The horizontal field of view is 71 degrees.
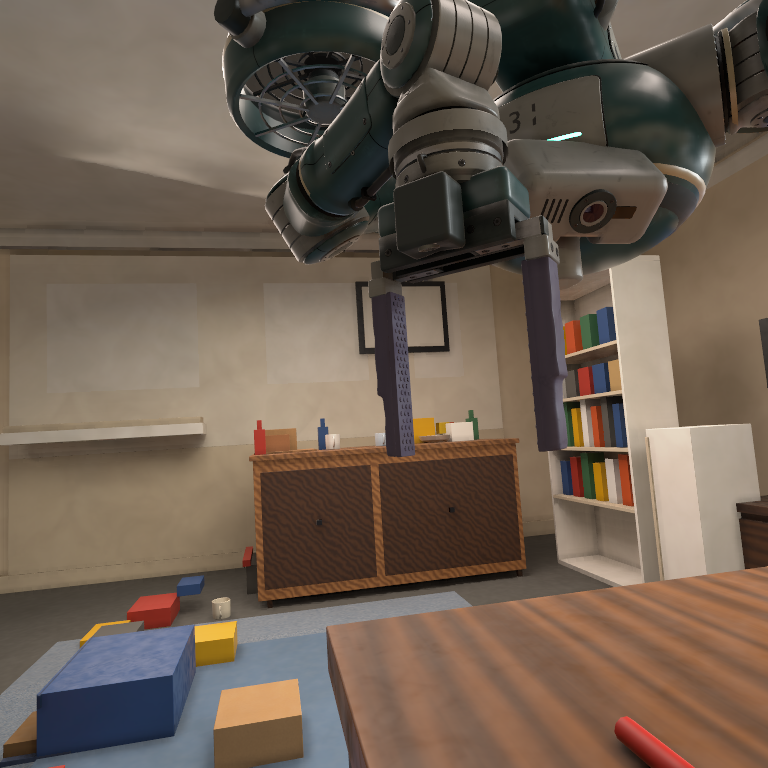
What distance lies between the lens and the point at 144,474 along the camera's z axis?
13.455ft

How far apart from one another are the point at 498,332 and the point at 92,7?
3675 mm

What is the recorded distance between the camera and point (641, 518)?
2866 millimetres

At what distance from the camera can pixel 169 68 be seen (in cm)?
247.4

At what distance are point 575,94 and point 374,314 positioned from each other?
0.325 metres

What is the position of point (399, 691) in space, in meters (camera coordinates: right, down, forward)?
(0.013, 0.255, 0.443)

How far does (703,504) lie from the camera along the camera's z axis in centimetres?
243.8

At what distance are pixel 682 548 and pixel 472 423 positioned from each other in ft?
5.063

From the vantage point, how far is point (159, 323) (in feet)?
13.934

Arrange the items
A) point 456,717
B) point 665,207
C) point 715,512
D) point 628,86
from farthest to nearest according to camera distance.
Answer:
point 715,512 > point 665,207 > point 628,86 > point 456,717

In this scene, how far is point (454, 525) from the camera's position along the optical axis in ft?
10.978

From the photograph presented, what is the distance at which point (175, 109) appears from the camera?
2776 millimetres

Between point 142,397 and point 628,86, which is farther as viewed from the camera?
point 142,397

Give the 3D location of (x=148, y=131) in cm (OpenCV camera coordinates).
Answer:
(-129.9, -139.3, 295.3)

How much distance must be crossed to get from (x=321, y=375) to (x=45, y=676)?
271.4 centimetres

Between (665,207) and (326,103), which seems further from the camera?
(326,103)

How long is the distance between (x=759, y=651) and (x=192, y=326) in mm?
4311

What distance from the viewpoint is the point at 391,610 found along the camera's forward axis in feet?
9.340

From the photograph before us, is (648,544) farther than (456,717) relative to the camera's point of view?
Yes

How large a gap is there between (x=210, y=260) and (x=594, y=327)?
2.999 metres

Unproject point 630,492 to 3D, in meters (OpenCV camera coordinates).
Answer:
(1.384, 0.609, 3.003)

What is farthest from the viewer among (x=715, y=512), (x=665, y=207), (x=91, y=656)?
(x=715, y=512)

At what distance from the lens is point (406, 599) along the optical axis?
3020mm
